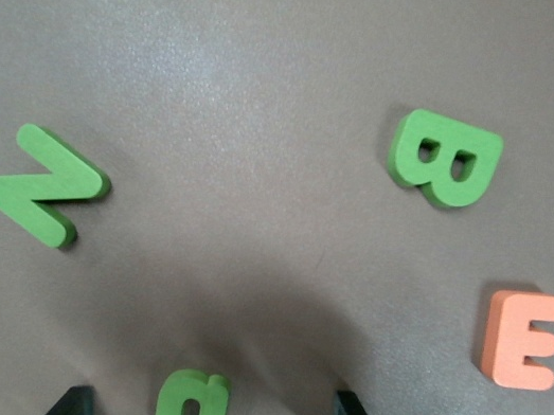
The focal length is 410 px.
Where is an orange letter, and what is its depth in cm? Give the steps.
Location: (513, 340)
Opposite edges: (515, 386), (531, 292)
Apparent size = sqrt((531 - 515)^2 + (386 - 292)^2) = 95 px
Physical size: about 3.2 cm
Depth = focal length * physical size / apparent size = 410 * 3.2 / 95 = 13.8 cm
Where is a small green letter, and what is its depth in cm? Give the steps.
Location: (449, 139)
Opposite edges: (391, 144), (492, 178)
Apparent size = sqrt((492 - 391)^2 + (178 - 144)^2) = 107 px
Physical size: about 3.3 cm
Depth = focal length * physical size / apparent size = 410 * 3.3 / 107 = 12.6 cm
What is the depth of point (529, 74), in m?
0.13
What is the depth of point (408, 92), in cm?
13.2
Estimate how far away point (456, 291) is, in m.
0.14
